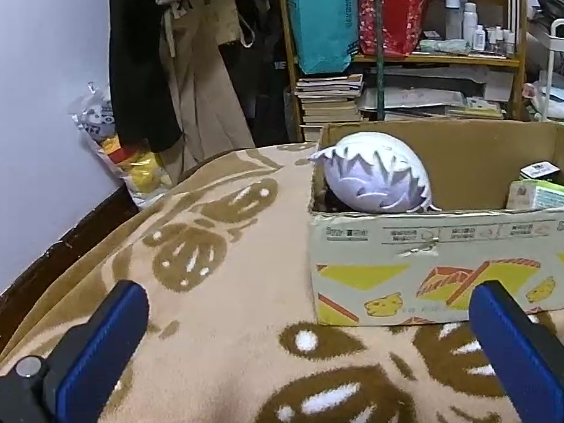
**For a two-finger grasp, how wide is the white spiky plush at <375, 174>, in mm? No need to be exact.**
58

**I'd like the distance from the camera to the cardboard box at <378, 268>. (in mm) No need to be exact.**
241

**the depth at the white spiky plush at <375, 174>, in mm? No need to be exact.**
204

